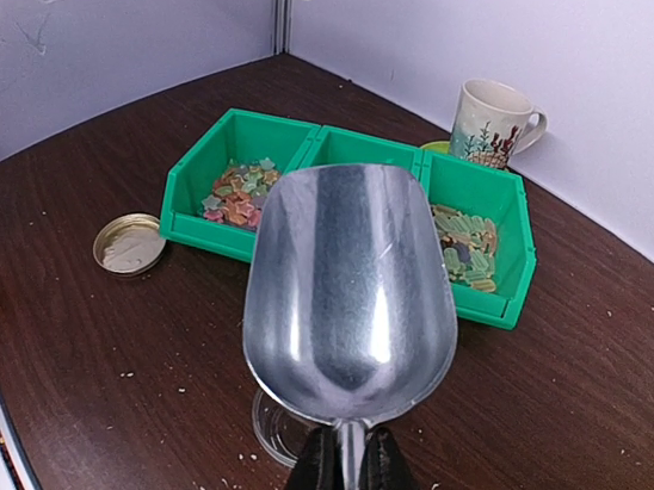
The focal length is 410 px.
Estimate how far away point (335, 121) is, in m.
0.633
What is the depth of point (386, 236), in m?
0.136
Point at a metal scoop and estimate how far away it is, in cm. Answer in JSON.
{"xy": [351, 326], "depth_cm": 12.0}
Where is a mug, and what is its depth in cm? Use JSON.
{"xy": [494, 113], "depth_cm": 42.1}
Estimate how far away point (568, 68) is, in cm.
47.7
